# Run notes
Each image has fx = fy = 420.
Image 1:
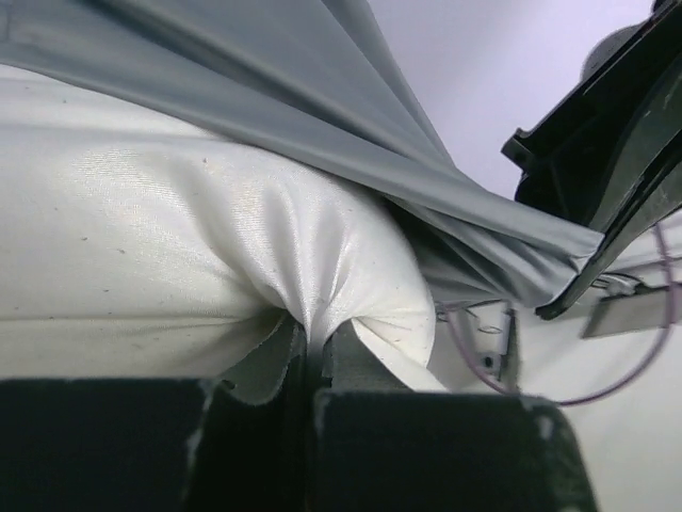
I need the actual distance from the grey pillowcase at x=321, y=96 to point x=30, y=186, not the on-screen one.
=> Estimated: 88 millimeters.
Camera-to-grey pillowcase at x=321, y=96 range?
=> Approximately 135 millimeters.
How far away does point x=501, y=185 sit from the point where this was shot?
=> Its depth is about 732 millimeters.
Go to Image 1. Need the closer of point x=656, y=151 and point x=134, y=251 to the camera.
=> Point x=134, y=251 is in front.
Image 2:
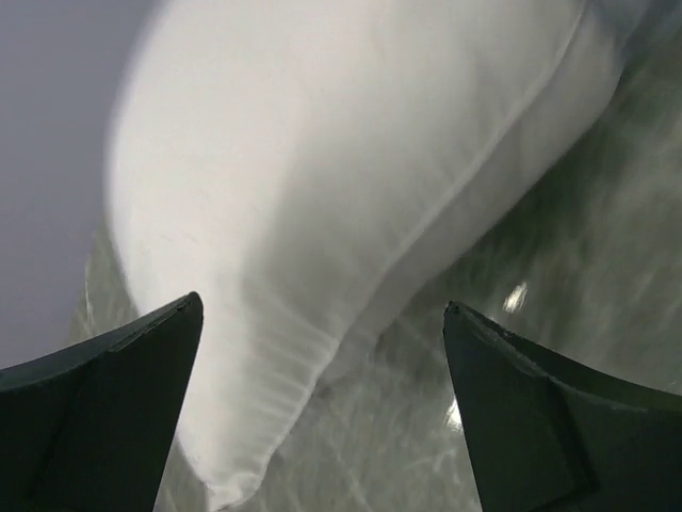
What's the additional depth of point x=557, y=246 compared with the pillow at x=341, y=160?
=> About 104 millimeters.
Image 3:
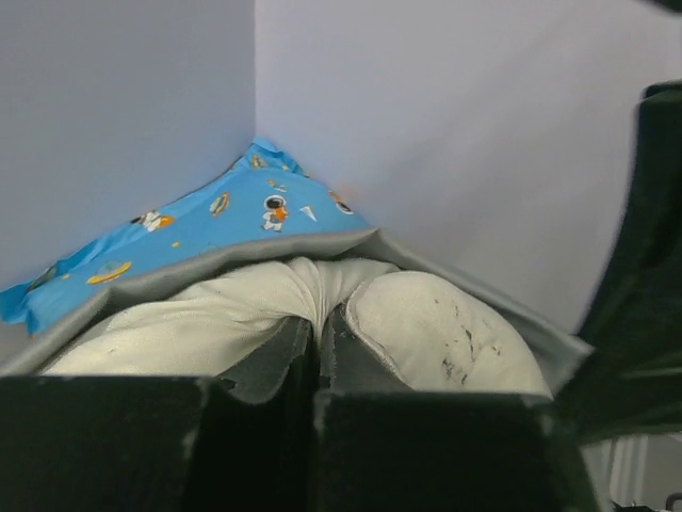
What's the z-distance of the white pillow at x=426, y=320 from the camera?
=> 110 millimeters from the camera.
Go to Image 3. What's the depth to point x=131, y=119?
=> That's 543 millimeters.
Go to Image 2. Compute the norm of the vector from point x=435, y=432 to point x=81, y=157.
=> About 584 millimeters apart.
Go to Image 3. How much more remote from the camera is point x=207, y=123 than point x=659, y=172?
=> About 531 millimeters.
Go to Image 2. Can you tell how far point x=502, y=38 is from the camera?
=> The depth is 159 millimeters.
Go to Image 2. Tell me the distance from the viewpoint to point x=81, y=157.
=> About 586 millimeters.
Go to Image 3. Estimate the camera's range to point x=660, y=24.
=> Estimated at 386 millimeters.
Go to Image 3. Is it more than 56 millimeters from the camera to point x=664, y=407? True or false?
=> true
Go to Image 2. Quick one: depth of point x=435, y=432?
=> Roughly 315 millimeters from the viewpoint.
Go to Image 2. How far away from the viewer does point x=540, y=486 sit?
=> Estimated at 79 millimeters.
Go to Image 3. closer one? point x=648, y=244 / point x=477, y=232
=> Point x=648, y=244, it seems.
